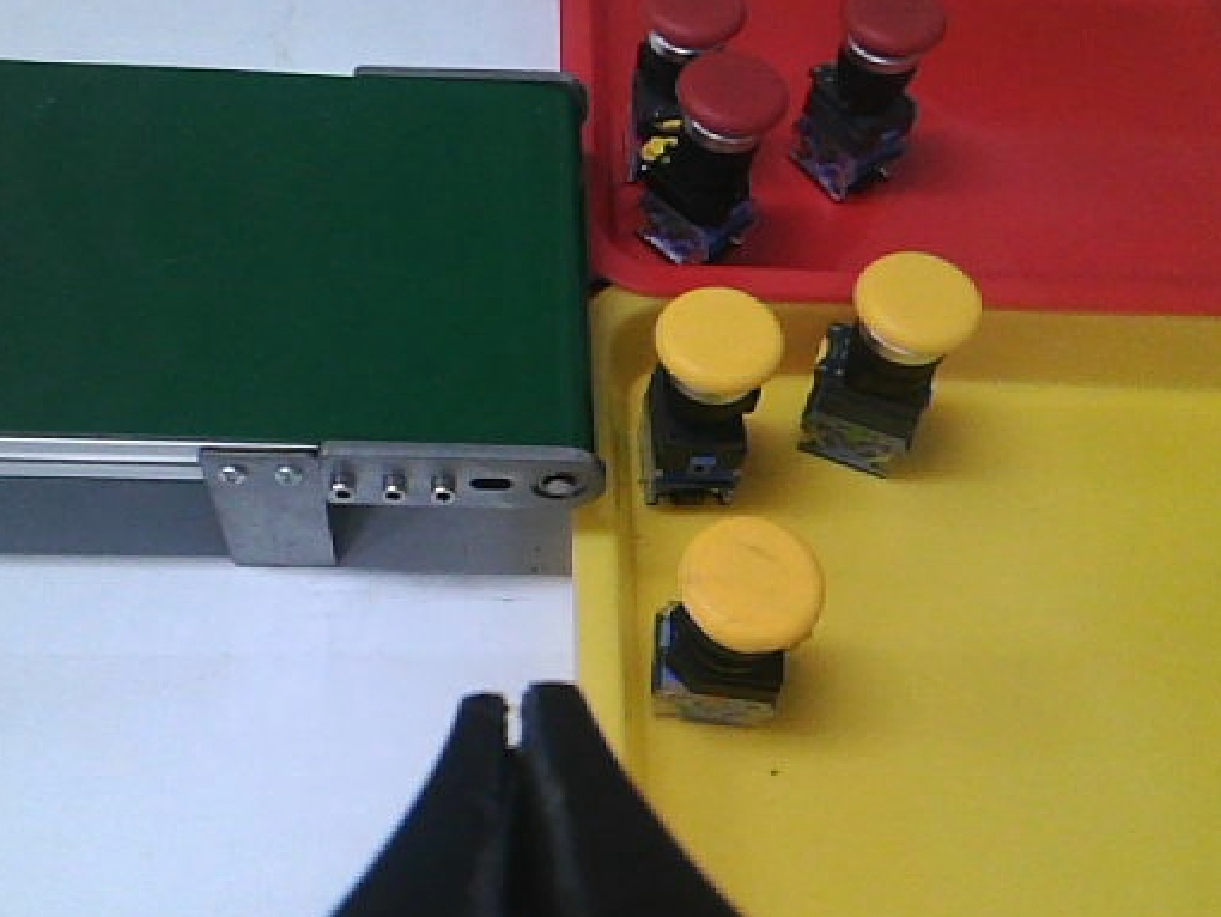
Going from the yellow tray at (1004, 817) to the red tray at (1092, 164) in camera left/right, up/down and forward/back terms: 9.7 centimetres to the right, 22.7 centimetres up and 14.6 centimetres forward.
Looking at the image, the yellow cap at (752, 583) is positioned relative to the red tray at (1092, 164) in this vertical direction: down.
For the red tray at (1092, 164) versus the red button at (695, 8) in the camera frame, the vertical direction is down.
